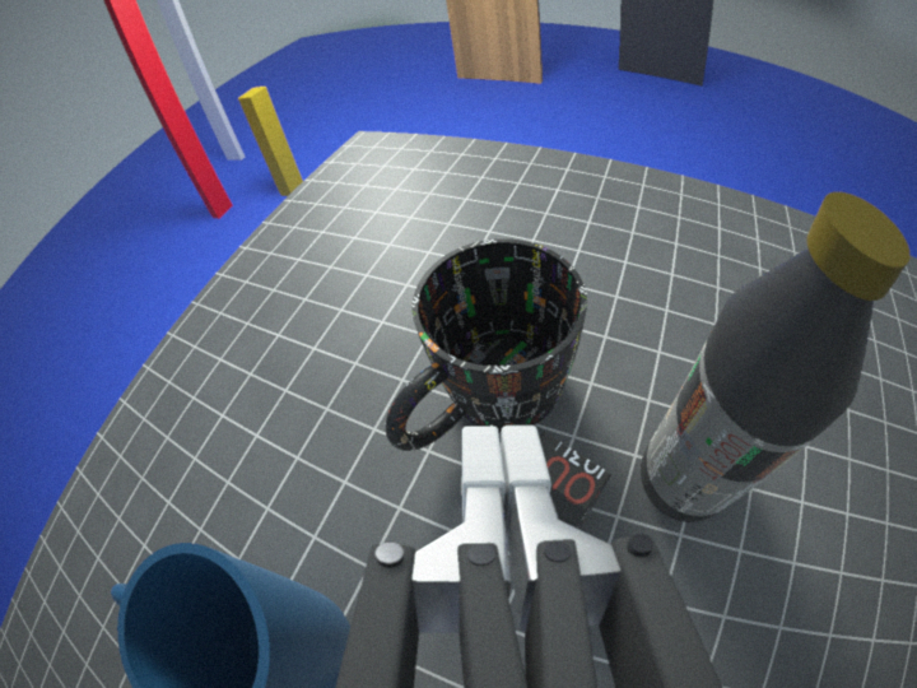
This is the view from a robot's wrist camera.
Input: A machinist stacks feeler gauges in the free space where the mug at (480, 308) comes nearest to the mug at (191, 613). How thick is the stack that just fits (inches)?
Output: 3.3
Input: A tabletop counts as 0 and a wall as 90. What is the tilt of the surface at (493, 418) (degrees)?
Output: 83
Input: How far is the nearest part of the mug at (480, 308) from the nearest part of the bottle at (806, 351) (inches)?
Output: 2.1
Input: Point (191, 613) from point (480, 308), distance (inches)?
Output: 9.2
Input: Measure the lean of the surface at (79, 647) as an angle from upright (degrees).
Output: 90
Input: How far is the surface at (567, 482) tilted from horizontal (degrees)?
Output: 0
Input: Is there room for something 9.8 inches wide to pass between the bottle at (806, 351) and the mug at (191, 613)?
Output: no
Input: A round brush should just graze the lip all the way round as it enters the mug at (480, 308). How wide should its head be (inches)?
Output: 3.1
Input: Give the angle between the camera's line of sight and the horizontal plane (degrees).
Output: 53
